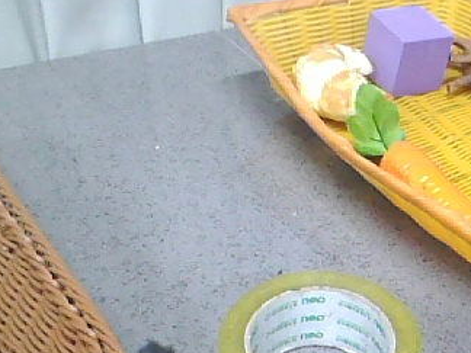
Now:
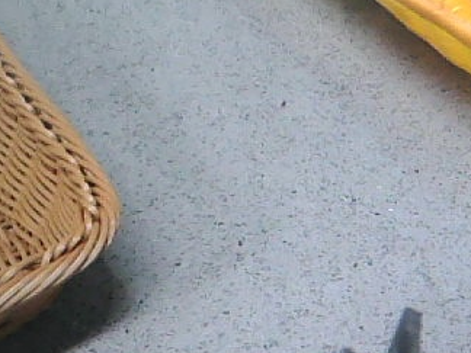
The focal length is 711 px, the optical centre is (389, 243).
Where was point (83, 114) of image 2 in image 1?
[96, 281]
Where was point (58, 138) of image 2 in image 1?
[80, 313]
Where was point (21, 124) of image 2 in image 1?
[45, 297]
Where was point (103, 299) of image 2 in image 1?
out of view
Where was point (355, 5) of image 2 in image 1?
[347, 181]
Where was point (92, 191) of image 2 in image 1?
out of view
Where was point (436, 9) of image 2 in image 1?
[418, 194]
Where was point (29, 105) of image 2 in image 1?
[55, 281]
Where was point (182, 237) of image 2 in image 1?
out of view
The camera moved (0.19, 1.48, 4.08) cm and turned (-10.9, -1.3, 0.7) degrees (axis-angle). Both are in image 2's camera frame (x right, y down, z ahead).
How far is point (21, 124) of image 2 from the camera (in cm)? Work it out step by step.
Same point in image 1: (45, 297)
Lens distortion: small
Without the rotation = (45, 297) rotated by (10.9, 1.3, -0.7) degrees = (64, 166)
Parallax in x = 64 - 21 = 43 px
Pixels from centre = 64 - 389 = -325 px
Depth = (focal length * move right - pixels from centre * move ahead) / parallax = (711 * 0.19 - (-325) * 4.08) / 43 = (135.09 - (-1326)) / 43 = 1461.09 / 43 = 34.0 cm
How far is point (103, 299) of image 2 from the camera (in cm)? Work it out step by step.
Same point in image 1: out of view, so can't triangulate
Depth ≈ 34.6 cm
